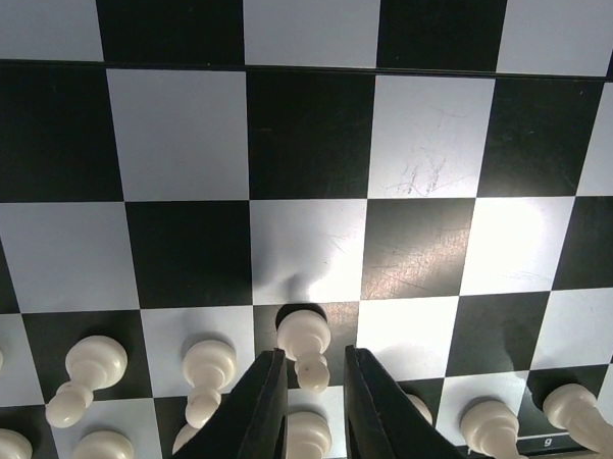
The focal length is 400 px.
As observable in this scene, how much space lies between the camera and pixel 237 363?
0.401 feet

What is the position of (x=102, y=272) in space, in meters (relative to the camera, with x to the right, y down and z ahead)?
(-0.055, 0.012, 0.108)

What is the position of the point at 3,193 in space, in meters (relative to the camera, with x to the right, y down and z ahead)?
(-0.074, -0.009, 0.098)

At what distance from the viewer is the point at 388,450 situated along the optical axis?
54mm

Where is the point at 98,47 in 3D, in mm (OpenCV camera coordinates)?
(-47, -41, 89)

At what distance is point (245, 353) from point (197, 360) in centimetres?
1.5

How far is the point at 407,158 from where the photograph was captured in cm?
10.5

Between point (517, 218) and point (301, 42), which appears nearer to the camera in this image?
point (301, 42)

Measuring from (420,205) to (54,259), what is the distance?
9.9 cm

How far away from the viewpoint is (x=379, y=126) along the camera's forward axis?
102mm

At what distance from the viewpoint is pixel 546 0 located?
3.74 inches

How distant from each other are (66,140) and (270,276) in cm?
6.1

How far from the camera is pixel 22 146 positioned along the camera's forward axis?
95 millimetres

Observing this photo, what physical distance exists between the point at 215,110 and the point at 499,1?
0.073 meters

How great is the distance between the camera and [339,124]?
0.100 meters

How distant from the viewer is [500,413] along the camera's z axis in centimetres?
13.6

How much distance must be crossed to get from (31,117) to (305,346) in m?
0.088

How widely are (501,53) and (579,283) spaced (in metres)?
0.078

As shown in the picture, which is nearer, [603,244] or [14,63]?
[14,63]

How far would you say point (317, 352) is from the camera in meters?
0.108
